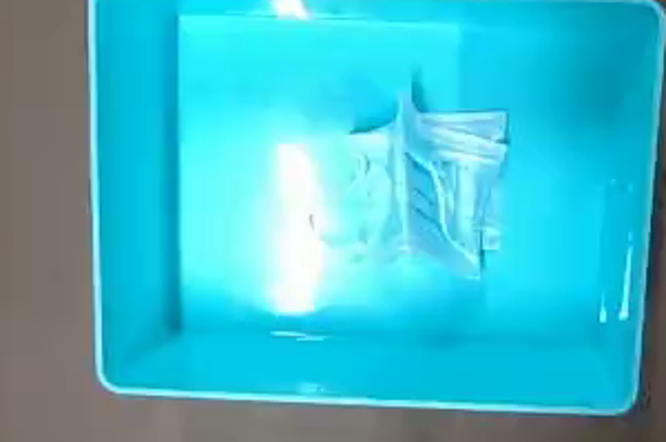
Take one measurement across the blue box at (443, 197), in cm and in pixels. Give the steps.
Physical size ~ 32.4 cm
Edge pixels: (94, 186), (651, 205)
Size in pixels = sqrt((651 - 94)**2 + (205 - 186)**2) = 557 px
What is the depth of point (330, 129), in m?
0.583
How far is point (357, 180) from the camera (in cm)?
58.6
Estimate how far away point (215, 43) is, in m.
0.576
